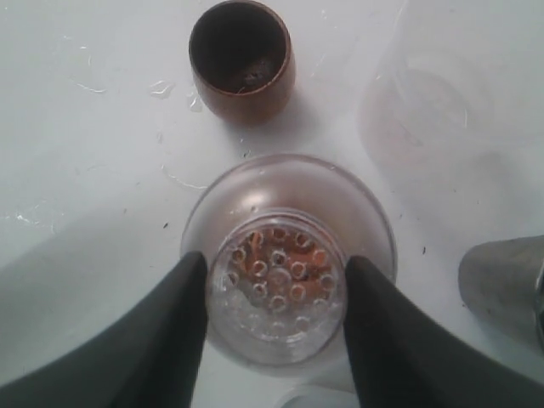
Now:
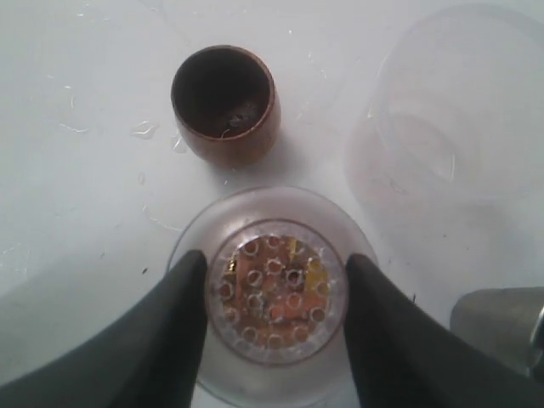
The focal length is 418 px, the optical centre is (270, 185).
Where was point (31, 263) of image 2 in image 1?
[57, 218]
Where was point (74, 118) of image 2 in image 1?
[91, 78]
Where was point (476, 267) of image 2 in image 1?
[485, 220]
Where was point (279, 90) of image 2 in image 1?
[293, 48]
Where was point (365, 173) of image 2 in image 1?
[377, 130]
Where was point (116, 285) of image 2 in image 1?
[139, 239]
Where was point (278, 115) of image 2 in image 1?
[293, 71]
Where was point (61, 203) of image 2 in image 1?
[83, 161]
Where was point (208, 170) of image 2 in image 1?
[224, 128]
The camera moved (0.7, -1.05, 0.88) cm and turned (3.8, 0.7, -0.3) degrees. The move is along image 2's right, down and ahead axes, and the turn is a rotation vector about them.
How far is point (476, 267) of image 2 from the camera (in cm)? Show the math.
Match in image 1: (485, 220)
Lens distortion: small
With the camera's turn undone = (485, 220) rotated by (-3.8, -0.7, 0.3) degrees = (480, 249)
Disparity in y = 249 - 267 = -18 px
Pixels from centre = 249 - 185 = 64 px
Depth = (focal length · move down - pixels from centre · move ahead) / disparity = (418 · (-1.05) - 64 · 0.88) / (-18) = (-438.9 - 56.32) / (-18) = -495.22 / (-18) = 27.5 cm
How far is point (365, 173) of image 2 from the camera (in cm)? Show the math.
Match in image 1: (377, 130)
Lens distortion: small
With the camera's turn undone = (377, 130) rotated by (-3.8, -0.7, 0.3) degrees = (371, 159)
Disparity in y = 159 - 173 = -14 px
Pixels from centre = 159 - 185 = -26 px
Depth = (focal length · move down - pixels from centre · move ahead) / disparity = (418 · (-1.05) - (-26) · 0.88) / (-14) = (-438.9 - (-22.88)) / (-14) = -416.02 / (-14) = 29.7 cm
